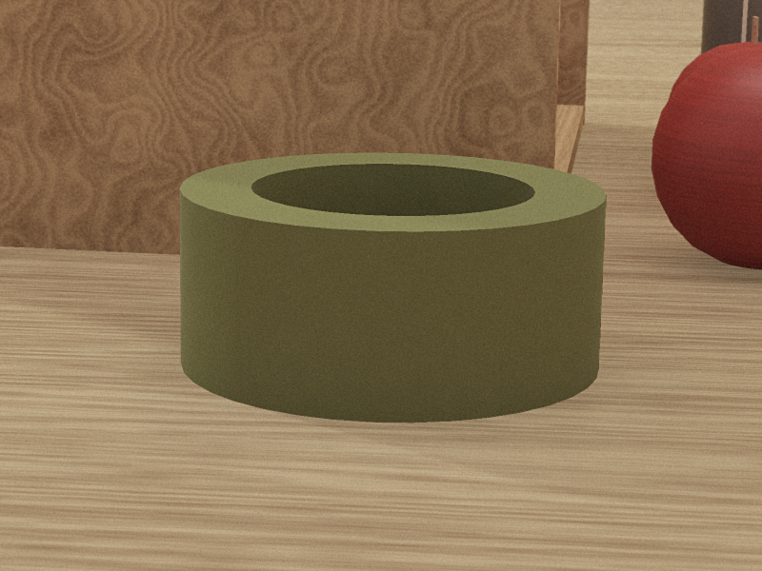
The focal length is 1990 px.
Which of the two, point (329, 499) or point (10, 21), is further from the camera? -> point (10, 21)
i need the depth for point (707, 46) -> 33.3 inches
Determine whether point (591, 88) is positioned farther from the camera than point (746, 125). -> yes
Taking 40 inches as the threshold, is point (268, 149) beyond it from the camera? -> no
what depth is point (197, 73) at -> 25.7 inches
